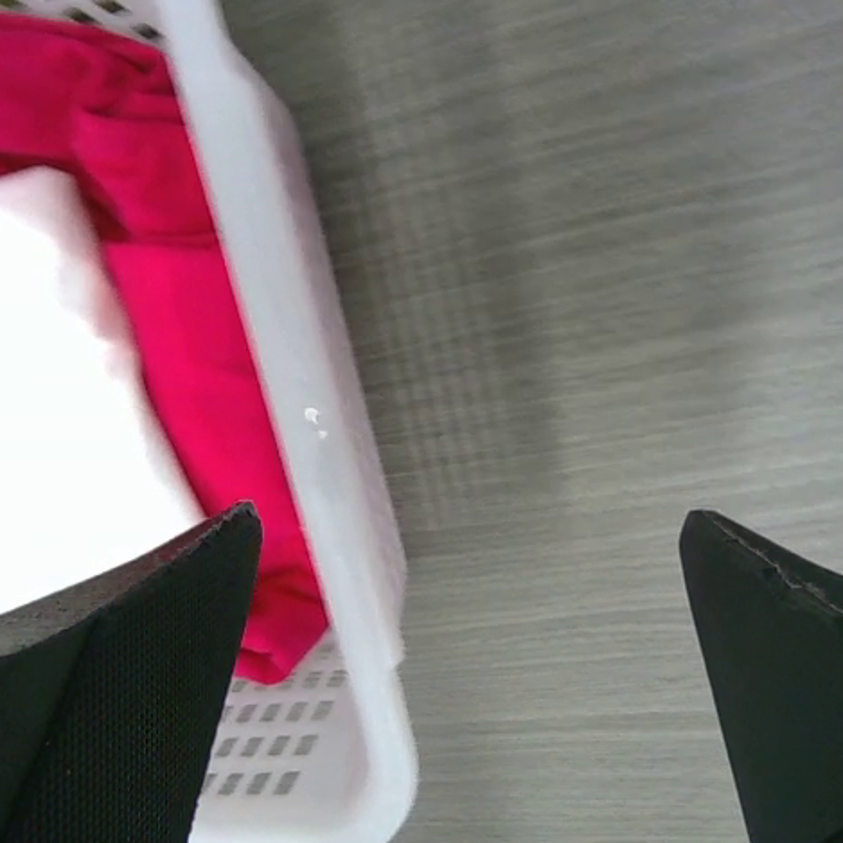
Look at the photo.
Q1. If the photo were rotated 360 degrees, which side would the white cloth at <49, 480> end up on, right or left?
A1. Left

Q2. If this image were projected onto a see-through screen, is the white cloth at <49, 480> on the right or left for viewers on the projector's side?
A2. Left

